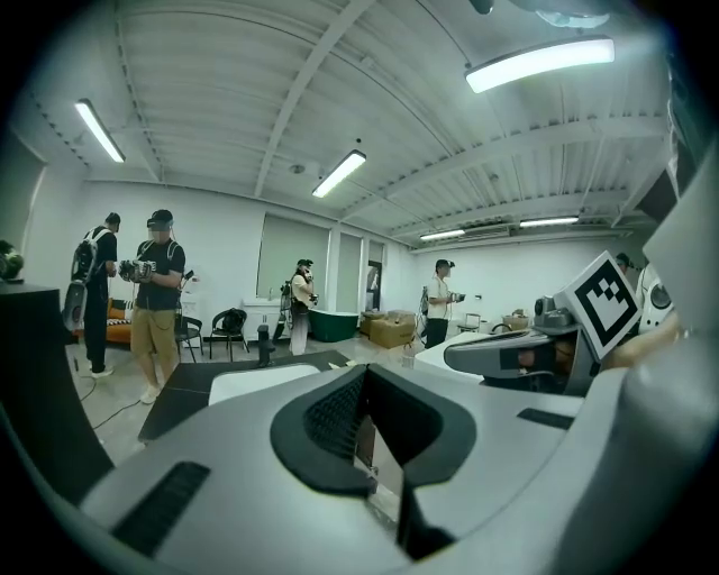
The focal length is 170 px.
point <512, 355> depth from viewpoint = 4.3 in
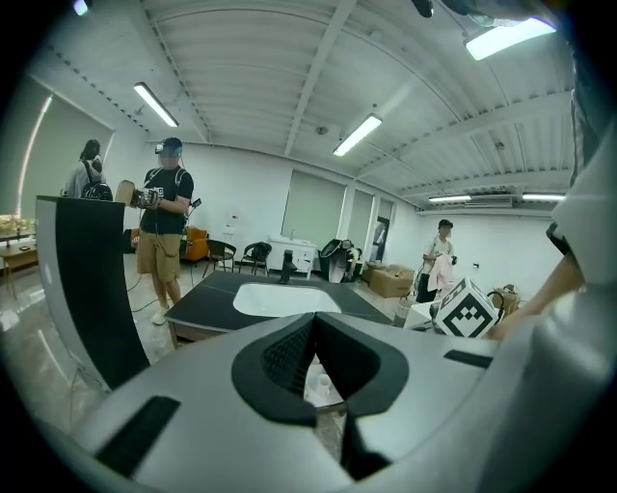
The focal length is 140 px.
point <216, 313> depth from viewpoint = 15.3 in
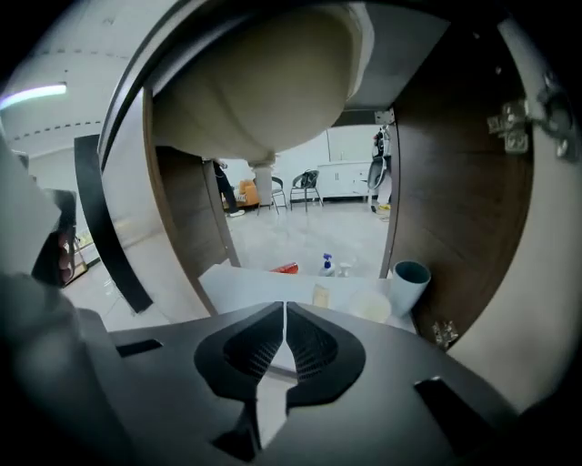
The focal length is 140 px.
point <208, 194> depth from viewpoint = 21.9 in
